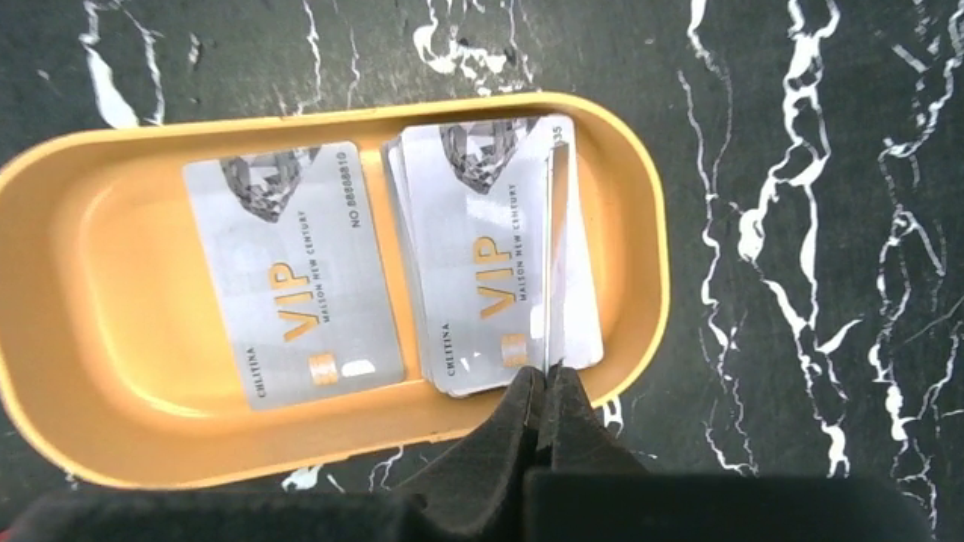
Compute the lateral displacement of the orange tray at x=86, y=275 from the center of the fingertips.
Left: 5.7 inches.
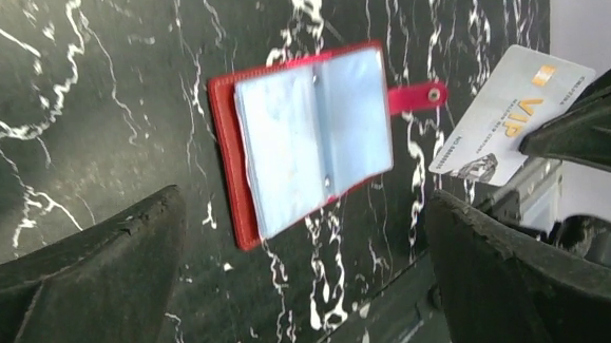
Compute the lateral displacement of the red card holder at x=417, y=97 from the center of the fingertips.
Right: 3.5 inches.
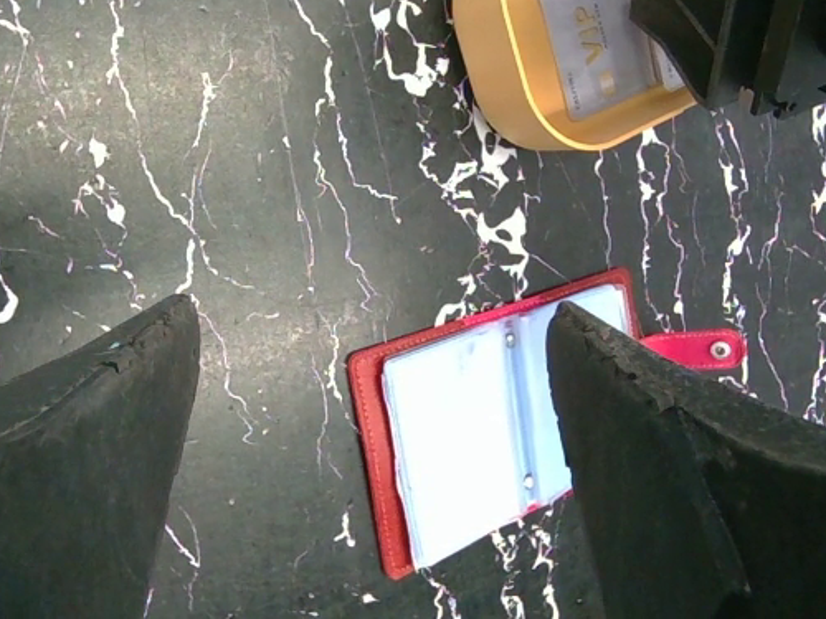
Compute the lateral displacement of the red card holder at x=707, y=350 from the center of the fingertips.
Right: 6.7 inches.
